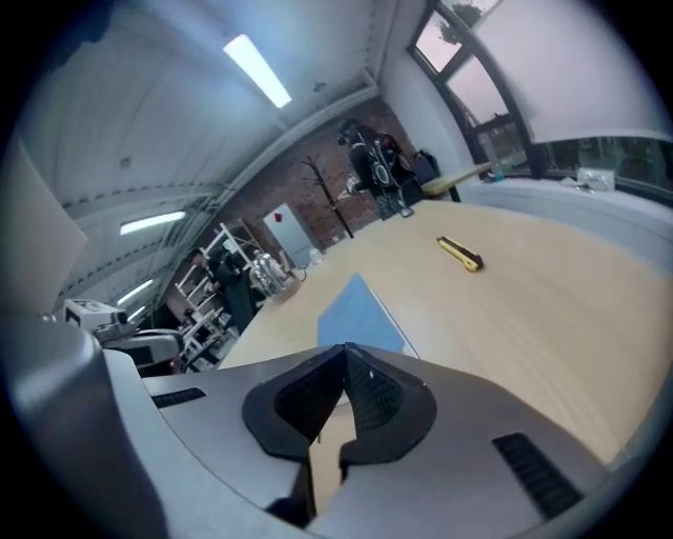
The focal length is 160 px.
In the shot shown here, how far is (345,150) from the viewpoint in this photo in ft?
8.865

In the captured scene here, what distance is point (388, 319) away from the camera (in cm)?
25.7

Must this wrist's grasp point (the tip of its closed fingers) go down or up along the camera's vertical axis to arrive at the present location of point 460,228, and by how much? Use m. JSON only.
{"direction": "up", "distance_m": 0.157}

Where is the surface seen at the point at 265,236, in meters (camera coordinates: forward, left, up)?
(3.477, 1.815, 0.766)

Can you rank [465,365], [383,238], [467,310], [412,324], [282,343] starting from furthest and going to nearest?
[383,238] → [282,343] → [412,324] → [467,310] → [465,365]

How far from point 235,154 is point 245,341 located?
3.456m

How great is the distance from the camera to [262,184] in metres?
3.043

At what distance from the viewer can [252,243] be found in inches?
131.85

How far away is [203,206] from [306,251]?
275.3 centimetres

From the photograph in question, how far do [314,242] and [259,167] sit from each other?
6.733 feet

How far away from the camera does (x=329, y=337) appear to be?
29.7 centimetres

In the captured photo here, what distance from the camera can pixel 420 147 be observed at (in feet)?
7.769

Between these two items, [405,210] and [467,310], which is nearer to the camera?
[467,310]

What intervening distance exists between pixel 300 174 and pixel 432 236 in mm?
3353

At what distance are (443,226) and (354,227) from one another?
295.8 cm

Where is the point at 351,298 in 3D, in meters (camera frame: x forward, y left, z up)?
(0.379, -0.023, -0.072)

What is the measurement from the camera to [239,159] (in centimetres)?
248.3

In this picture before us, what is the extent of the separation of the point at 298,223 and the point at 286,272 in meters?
2.356

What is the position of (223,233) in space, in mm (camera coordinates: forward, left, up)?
(2789, 2468, 739)

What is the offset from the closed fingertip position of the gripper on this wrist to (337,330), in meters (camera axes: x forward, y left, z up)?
(0.201, 0.004, -0.071)

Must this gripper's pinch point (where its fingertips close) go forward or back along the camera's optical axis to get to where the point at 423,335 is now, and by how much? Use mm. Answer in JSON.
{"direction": "forward", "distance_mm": 90}

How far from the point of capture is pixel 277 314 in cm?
56.0

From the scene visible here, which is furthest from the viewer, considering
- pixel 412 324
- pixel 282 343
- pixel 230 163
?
pixel 230 163

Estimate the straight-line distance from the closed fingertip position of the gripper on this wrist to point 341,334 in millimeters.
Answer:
197

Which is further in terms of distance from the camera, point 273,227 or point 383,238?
point 273,227

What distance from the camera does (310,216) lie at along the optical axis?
127.89 inches
